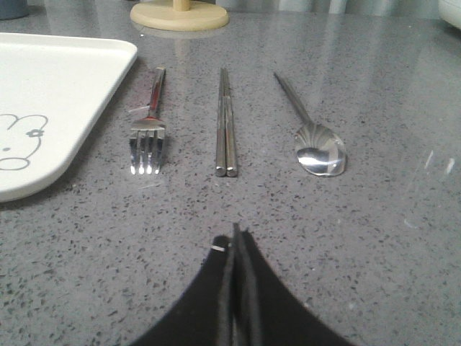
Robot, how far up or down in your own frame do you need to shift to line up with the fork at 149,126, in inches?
Up 0.3 inches
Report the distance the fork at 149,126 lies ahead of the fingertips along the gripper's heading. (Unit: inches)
Roughly 5.9 inches
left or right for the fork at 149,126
Left
